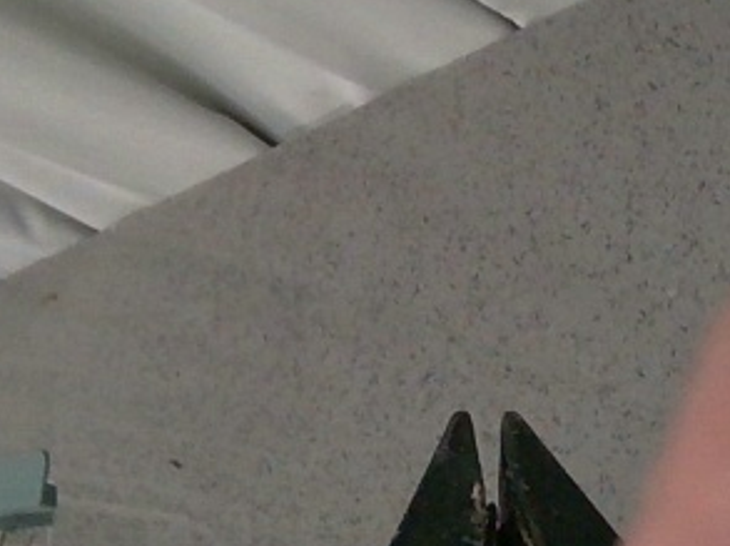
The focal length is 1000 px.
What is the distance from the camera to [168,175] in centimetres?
61.1

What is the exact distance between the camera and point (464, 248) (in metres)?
0.429

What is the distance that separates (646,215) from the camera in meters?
0.365

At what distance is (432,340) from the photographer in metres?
0.427

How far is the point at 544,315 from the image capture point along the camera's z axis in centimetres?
38.7

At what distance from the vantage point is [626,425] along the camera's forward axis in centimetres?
34.7

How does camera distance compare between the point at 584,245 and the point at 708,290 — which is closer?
the point at 708,290

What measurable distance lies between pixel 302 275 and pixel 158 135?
0.136 metres

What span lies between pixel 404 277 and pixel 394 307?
1.4 cm

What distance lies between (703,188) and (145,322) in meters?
0.369

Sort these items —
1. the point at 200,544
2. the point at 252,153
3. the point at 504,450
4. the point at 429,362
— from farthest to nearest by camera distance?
the point at 252,153
the point at 200,544
the point at 429,362
the point at 504,450

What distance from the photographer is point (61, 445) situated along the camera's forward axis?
644 mm

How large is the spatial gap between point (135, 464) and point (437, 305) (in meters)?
0.234

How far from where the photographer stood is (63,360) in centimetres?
67.7

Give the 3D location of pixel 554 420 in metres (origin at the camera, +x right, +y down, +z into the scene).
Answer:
(0.070, 0.054, 0.369)

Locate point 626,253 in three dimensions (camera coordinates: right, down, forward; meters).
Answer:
(0.097, -0.008, 0.367)

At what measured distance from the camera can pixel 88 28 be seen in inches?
20.31

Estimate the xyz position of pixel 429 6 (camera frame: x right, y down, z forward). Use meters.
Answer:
(0.029, -0.119, 0.435)

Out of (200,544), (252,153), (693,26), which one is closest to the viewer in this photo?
(693,26)

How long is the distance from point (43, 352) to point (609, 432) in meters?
0.471

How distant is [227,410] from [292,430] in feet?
0.191

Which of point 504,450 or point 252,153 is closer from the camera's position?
point 504,450

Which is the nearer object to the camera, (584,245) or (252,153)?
(584,245)
